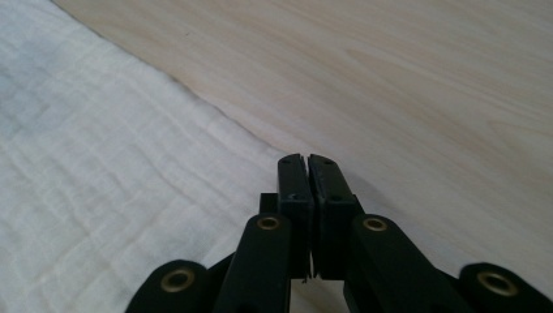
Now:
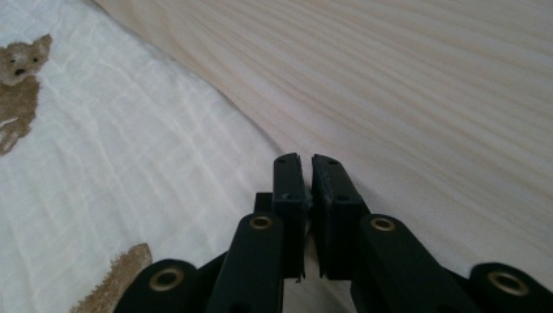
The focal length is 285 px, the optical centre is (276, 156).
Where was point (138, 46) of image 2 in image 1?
out of view
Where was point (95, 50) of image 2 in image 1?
out of view
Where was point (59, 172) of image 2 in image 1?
out of view
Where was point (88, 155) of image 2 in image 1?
out of view
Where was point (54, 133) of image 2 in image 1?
out of view
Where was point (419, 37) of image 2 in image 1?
hidden
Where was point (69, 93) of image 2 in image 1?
out of view
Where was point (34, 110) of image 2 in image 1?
out of view
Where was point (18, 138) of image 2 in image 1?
out of view
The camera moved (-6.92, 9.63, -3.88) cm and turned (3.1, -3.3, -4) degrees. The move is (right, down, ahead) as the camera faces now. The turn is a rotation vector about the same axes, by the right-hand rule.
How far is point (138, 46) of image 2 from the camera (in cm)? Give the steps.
Match in image 1: out of view, so can't triangulate
Estimated depth ≈ 16.5 cm
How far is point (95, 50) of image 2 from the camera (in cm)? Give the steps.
Match in image 1: out of view, so can't triangulate
Estimated depth ≈ 16.7 cm
